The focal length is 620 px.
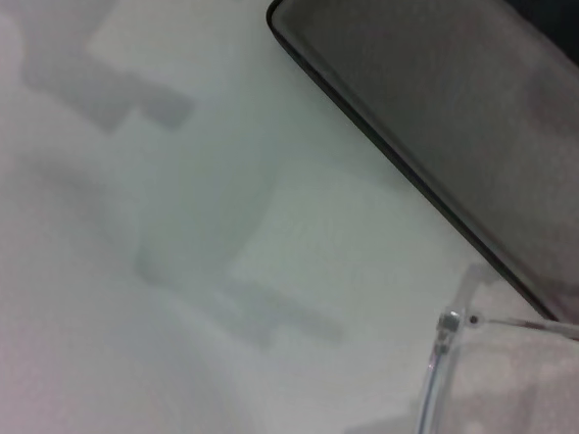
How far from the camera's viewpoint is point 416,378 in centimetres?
21.7

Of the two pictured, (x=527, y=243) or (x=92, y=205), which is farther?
(x=92, y=205)

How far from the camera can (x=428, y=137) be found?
8.68 inches

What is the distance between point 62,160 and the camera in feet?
0.854

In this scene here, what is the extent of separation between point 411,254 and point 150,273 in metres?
0.102

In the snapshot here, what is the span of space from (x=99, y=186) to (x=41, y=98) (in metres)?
0.049

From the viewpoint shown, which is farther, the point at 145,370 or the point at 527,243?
the point at 145,370

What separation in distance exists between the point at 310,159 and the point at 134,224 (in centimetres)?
7.6

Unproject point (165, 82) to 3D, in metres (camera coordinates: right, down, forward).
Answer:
(-0.050, -0.055, 0.253)

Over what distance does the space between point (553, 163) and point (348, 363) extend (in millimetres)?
98

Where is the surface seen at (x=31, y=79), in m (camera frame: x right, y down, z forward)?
(-0.112, -0.060, 0.270)

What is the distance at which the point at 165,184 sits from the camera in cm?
24.8

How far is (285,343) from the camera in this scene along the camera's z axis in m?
0.229

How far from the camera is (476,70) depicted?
0.219m

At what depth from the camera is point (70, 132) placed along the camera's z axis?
10.28 inches

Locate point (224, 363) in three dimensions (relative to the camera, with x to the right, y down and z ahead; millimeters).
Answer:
(-25, 55, 233)

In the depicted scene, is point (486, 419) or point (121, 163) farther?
point (121, 163)

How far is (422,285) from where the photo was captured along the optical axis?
8.66 inches

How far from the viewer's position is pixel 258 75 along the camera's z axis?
24.4 centimetres

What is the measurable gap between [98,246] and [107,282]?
0.015 meters

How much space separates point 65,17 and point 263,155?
0.111m
